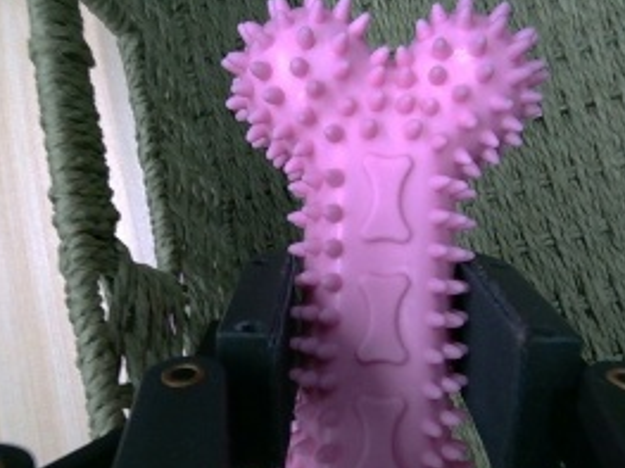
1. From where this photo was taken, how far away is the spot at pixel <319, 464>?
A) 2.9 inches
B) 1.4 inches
A
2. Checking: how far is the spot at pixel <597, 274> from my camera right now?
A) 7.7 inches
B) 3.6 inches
A
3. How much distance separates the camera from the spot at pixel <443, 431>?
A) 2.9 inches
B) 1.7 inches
A
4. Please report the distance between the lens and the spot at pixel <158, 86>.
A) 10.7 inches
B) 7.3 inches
B
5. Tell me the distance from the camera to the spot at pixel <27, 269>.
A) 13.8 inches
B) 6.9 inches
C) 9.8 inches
C
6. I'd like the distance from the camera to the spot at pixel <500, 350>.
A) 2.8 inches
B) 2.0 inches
A
